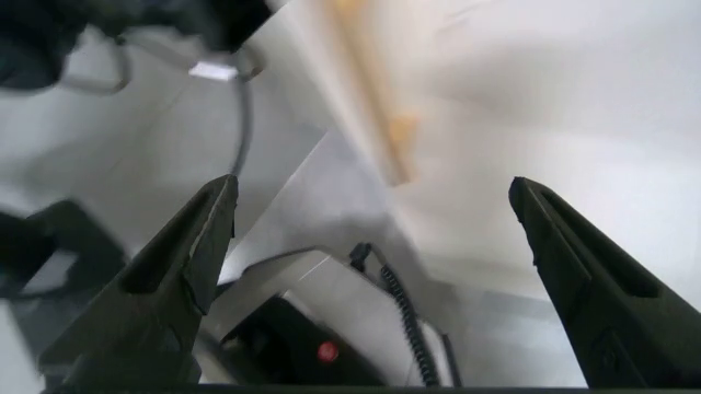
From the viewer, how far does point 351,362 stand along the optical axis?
20.74 inches

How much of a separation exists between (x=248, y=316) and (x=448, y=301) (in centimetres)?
38.8

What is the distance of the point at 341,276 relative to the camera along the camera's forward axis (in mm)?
598

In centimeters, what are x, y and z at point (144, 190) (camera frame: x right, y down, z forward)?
(-39.2, -0.9, 68.5)

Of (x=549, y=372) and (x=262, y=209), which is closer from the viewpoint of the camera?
(x=549, y=372)

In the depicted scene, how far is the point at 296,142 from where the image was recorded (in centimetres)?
91.2

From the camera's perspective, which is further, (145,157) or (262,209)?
(262,209)

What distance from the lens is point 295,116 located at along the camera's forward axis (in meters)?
0.864

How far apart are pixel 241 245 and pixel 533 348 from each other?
2.285 feet

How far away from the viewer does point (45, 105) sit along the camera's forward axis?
20.04 inches

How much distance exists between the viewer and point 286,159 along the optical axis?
916 mm

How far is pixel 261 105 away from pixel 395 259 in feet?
1.454

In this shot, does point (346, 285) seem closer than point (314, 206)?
Yes

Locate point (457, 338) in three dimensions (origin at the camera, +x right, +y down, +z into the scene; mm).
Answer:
(207, 276, 694)

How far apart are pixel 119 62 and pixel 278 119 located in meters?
0.342

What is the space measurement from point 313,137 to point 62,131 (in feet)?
1.738

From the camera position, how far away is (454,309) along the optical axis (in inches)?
28.13

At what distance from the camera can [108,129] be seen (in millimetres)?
585

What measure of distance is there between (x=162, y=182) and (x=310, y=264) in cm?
34.2

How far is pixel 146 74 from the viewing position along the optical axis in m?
0.581

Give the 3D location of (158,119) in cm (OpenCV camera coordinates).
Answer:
(-33.8, -13.4, 63.4)
